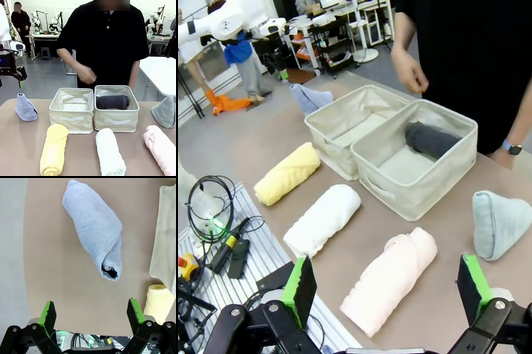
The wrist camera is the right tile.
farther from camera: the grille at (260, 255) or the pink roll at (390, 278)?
the grille
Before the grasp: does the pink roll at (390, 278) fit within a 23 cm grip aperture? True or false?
true
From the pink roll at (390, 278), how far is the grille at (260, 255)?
0.554 m
